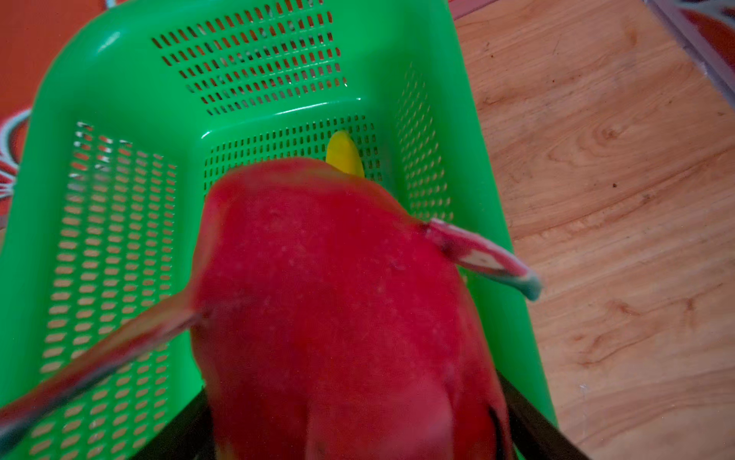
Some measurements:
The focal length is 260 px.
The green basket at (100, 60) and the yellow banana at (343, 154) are 17.4 centimeters apart.
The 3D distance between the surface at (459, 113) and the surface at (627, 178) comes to 17.4 centimeters.
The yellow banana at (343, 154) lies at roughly 20.2 centimeters from the camera.
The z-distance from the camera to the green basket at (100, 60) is 17.5 centimeters.
